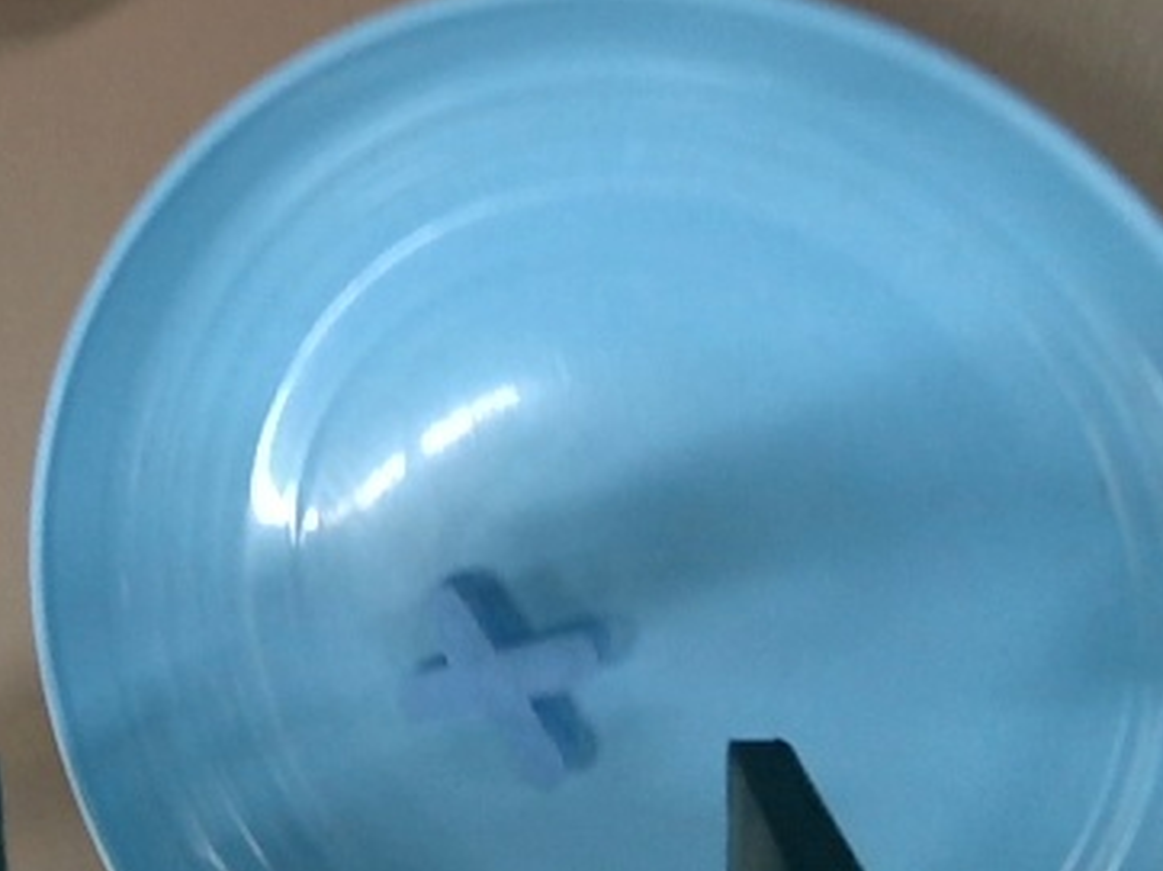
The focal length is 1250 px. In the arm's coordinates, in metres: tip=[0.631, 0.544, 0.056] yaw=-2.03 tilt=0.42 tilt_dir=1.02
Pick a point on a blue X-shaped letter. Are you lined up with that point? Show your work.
Blue X-shaped letter: at (509, 679)
Where the gripper would land: (503, 642)
Error right in the image ≈ 0.001 m
Error up in the image ≈ -0.006 m
Image right, in the arm's axes = (cos(yaw), sin(yaw)) = (cos(-2.03), sin(-2.03)) = (-0.443, -0.896)
Image up, in the arm's axes = (-sin(yaw), cos(yaw)) = (0.896, -0.443)
Move = error right · image right + error up · image up = 0.001 · (-0.443, -0.896) + (-0.006) · (0.896, -0.443) = (-0.006, 0.002) m
New position = tip + move = (0.631, 0.544) + (-0.006, 0.002) = (0.625, 0.546) m
Distance to move = √((-0.006)² + 0.002²) = 0.006 m
Lined up (within 0.02 m)? 0.006 < 0.02, so yes
